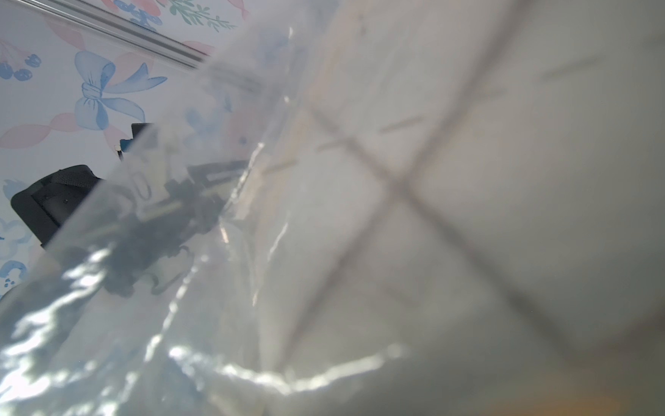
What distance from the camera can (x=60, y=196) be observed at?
24.3 centimetres

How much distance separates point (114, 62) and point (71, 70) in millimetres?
73

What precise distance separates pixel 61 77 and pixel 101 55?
82 millimetres

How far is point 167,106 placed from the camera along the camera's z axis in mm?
573

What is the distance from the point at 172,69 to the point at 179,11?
0.441 ft

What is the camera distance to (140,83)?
0.543 m

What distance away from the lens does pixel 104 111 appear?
506 millimetres

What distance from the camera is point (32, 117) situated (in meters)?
0.446

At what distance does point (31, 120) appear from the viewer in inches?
17.54

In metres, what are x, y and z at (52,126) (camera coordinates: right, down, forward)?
(-0.526, -0.143, 0.461)

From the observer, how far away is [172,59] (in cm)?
56.9

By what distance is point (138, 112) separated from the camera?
53.9 centimetres

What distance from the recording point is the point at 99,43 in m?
0.505

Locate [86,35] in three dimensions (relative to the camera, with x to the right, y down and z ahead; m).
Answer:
(-0.488, -0.320, 0.494)

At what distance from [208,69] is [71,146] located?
0.294 metres

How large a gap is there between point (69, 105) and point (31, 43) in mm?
109

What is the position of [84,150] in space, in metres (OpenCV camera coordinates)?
(-0.488, -0.105, 0.486)
